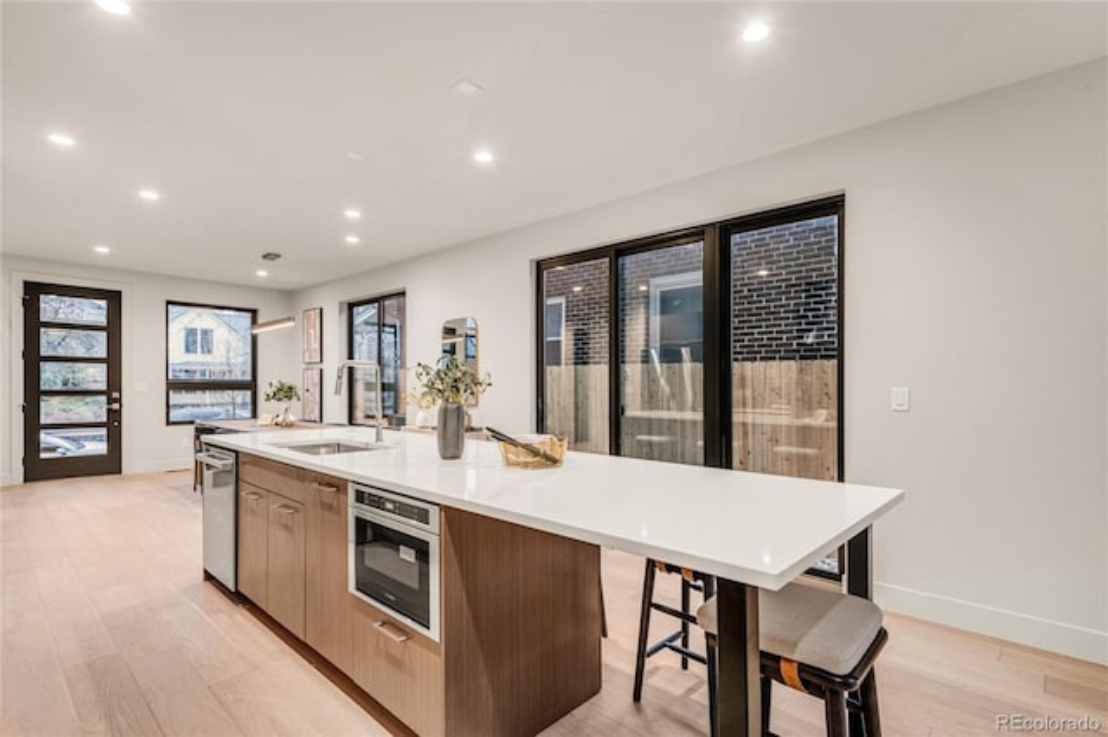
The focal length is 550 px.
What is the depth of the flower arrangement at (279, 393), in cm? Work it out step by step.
Opposite edges: (263, 393), (300, 396)
Real size: about 38.1 cm
Apparent size = sqrt((300 - 263)^2 + (396 - 393)^2) = 37 px
Distance from the camera = focal length * real size / apparent size = 550 * 38.1 / 37 = 566.4 cm
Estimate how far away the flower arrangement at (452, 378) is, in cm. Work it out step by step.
Opposite edges: (414, 377), (492, 384)
Real size: about 32.2 cm
Apparent size = sqrt((492 - 414)^2 + (384 - 377)^2) = 78 px
Distance from the camera = focal length * real size / apparent size = 550 * 32.2 / 78 = 227.1 cm
